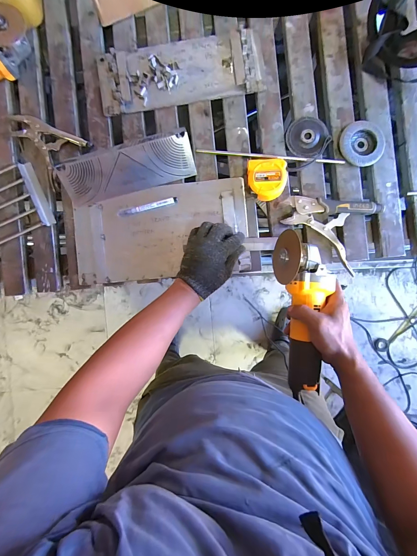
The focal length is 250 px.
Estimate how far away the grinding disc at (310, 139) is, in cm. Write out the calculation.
Edge pixels: (285, 137), (330, 137)
True size parallel to the image plane: about 9.7 cm
Apparent size = 330 - 285 = 45 px
Depth = focal length * true size / apparent size = 250 * 9.7 / 45 = 53.9 cm
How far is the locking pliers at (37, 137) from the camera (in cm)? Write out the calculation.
Edge pixels: (9, 118), (90, 146)
True size parallel to the image plane: about 18.9 cm
Apparent size = sqrt((90 - 9)^2 + (146 - 118)^2) = 86 px
Depth = focal length * true size / apparent size = 250 * 18.9 / 86 = 54.9 cm
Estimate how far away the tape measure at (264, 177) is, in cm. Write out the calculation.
Edge pixels: (267, 158), (267, 202)
True size parallel to the image plane: about 9.1 cm
Apparent size = 202 - 158 = 44 px
Depth = focal length * true size / apparent size = 250 * 9.1 / 44 = 51.7 cm
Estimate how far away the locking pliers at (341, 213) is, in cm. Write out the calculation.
Edge pixels: (279, 203), (354, 276)
True size parallel to the image plane: about 22.3 cm
Apparent size = sqrt((354 - 279)^2 + (276 - 203)^2) = 105 px
Depth = focal length * true size / apparent size = 250 * 22.3 / 105 = 53.1 cm
